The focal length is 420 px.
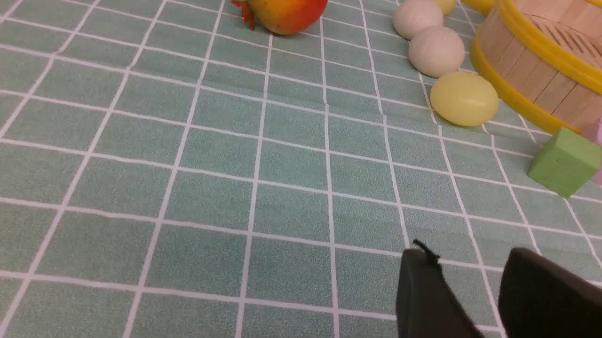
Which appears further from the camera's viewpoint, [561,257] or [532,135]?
[532,135]

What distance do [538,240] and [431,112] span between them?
133mm

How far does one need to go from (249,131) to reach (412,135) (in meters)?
0.131

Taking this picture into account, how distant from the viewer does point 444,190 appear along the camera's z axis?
29.9 centimetres

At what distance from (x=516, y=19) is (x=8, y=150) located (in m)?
0.406

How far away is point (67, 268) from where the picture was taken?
191 mm

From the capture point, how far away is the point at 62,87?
0.874ft

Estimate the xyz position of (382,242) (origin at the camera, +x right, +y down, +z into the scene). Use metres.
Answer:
(0.046, 0.041, 0.251)

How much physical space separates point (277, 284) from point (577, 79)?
1.025ft

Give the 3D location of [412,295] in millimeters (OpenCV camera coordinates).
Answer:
(24, 26, 93)

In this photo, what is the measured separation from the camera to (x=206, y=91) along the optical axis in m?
0.302

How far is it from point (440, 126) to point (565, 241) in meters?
0.122

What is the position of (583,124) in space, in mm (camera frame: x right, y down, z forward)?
(245, -44, 374)

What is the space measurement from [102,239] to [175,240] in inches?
1.31

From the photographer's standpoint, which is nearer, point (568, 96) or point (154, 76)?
point (154, 76)

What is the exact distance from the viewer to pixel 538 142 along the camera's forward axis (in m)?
0.378

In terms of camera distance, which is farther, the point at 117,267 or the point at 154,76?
the point at 154,76

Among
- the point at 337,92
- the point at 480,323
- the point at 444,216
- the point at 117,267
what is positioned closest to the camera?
the point at 117,267

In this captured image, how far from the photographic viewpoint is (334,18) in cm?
43.5

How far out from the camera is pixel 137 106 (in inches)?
10.75

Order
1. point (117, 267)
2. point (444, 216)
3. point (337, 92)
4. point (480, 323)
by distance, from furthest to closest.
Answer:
point (337, 92) → point (444, 216) → point (480, 323) → point (117, 267)

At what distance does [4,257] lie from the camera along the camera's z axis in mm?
186

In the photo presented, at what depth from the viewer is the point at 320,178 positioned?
0.274 m
